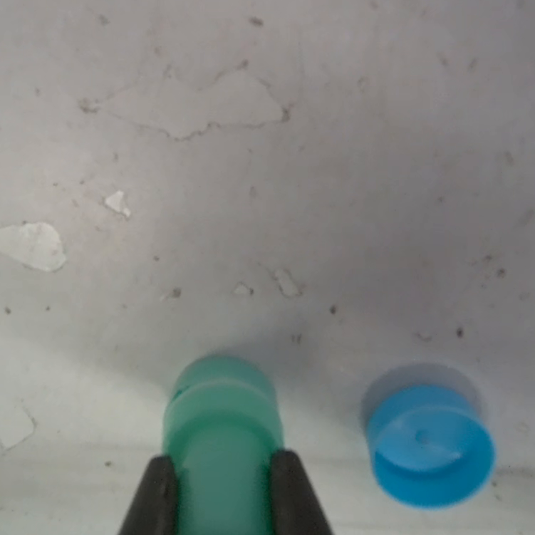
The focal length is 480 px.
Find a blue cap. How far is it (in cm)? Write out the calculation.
Pixel: (429, 438)
Opposite edges: (420, 385), (441, 506)
Span in pixels = sqrt((441 - 420)^2 + (506 - 385)^2) = 123 px
True span ≈ 2.7 cm
Depth = focal length * true span / span in pixels = 480 * 2.7 / 123 = 10.5 cm
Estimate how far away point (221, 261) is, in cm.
10.4
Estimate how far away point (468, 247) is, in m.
0.10
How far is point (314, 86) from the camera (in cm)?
9.2
